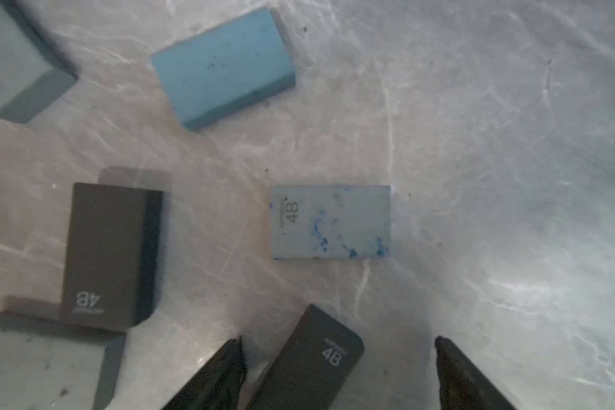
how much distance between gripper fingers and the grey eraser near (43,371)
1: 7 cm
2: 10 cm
2

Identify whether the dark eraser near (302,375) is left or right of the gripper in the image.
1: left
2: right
1

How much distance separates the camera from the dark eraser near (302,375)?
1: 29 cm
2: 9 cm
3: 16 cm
2

